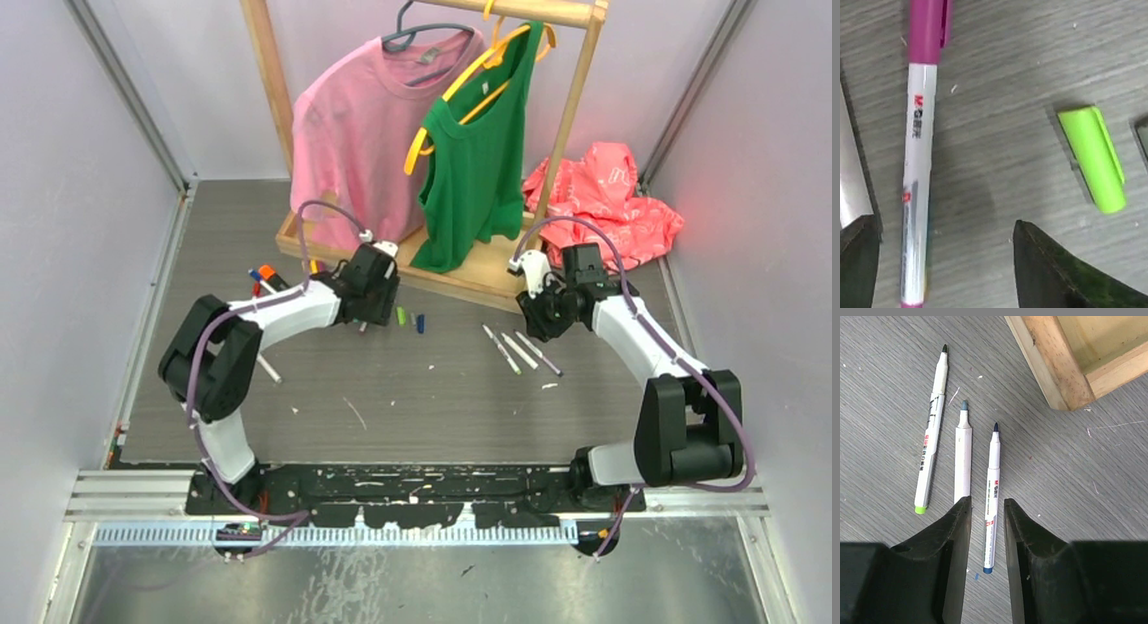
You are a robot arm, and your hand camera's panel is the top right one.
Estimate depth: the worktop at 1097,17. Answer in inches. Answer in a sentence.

Along the camera's viewing axis, the worktop at 1097,17 is 6.1 in out.

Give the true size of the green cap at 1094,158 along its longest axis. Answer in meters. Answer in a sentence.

From one end to the other, the green cap at 1094,158 is roughly 0.041 m.

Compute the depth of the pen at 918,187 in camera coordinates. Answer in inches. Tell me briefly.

The pen at 918,187 is at a depth of 6.4 in.

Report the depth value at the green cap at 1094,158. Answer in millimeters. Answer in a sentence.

Looking through the camera, the green cap at 1094,158 is about 157 mm away.

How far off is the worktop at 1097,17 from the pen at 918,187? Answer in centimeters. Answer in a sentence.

The actual distance between the pen at 918,187 and the worktop at 1097,17 is close to 8.8 cm.

